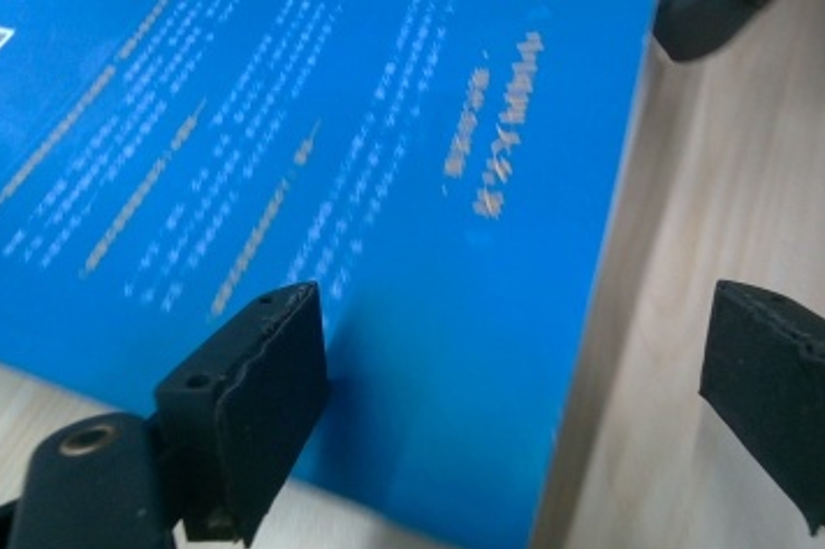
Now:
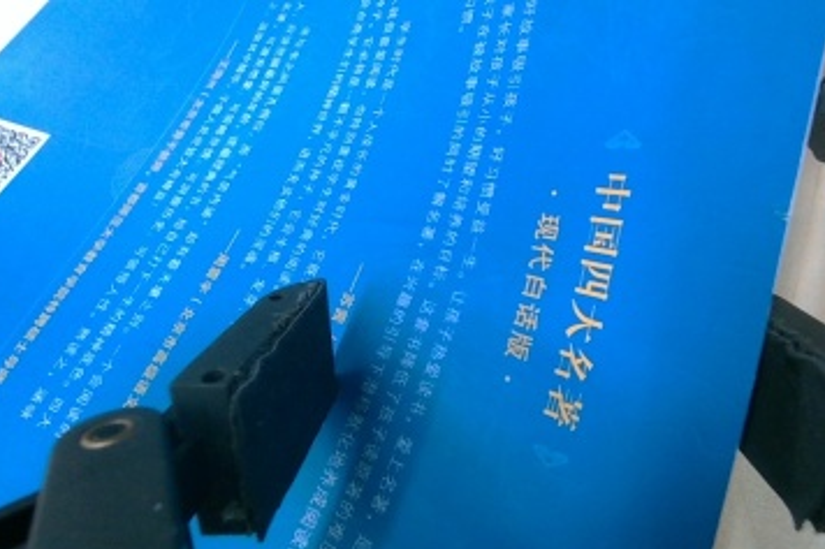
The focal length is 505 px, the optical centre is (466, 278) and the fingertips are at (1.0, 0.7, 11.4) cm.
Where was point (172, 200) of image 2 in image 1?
[141, 79]
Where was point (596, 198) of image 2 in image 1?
[517, 51]
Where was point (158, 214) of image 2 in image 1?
[129, 89]
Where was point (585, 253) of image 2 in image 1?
[507, 91]
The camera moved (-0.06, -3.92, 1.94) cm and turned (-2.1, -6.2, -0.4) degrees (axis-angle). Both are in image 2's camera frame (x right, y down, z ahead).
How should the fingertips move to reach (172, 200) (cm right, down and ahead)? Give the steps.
In image 1: (141, 79)
Lens distortion: small
Corrected for the turn = (141, 79) rotated by (2.1, 6.2, 0.4) degrees = (211, 68)
Shift in y = 68 − 200 = -132 px
Pixels from centre = 68 − 278 = -210 px
Depth = (focal length × move down − pixels from centre × move ahead) ÷ shift = (505 × (-3.92) − (-210) × 1.94) ÷ (-132) = (-1979.6 − (-407.4)) ÷ (-132) = -1572.2 ÷ (-132) = 11.9 cm
Right of the camera = (x − centre x) × depth ÷ focal length = (172 − 466) × 11.9 ÷ 505 = -6.9 cm
Down from the camera = (y − centre y) × depth ÷ focal length = (200 − 278) × 11.9 ÷ 505 = -1.8 cm
Offset = (right, down, depth) − fingertips = (-6.9, -1.8, 11.9) − (1.0, 0.7, 11.4) = (-7.9, -2.5, 0.5) cm
If I closed now, would that point be between the fingertips? no
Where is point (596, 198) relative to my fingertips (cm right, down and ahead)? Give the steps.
In image 1: (517, 51)
Lens distortion: small
Corrected for the turn = (517, 51) rotated by (2.1, 6.2, 0.4) degrees = (576, 25)
Shift in y = 25 − 198 = -173 px
Pixels from centre = 25 − 278 = -253 px
Depth = (focal length × move down − pixels from centre × move ahead) ÷ shift = (505 × (-3.92) − (-253) × 1.94) ÷ (-173) = (-1979.6 − (-490.82)) ÷ (-173) = -1488.78 ÷ (-173) = 8.6 cm
Right of the camera = (x − centre x) × depth ÷ focal length = (596 − 466) × 8.6 ÷ 505 = 2.2 cm
Down from the camera = (y − centre y) × depth ÷ focal length = (198 − 278) × 8.6 ÷ 505 = -1.4 cm
Offset = (right, down, depth) − fingertips = (2.2, -1.4, 8.6) − (1.0, 0.7, 11.4) = (1.2, -2.1, -2.8) cm
If I closed now, would that point be between the fingertips? no
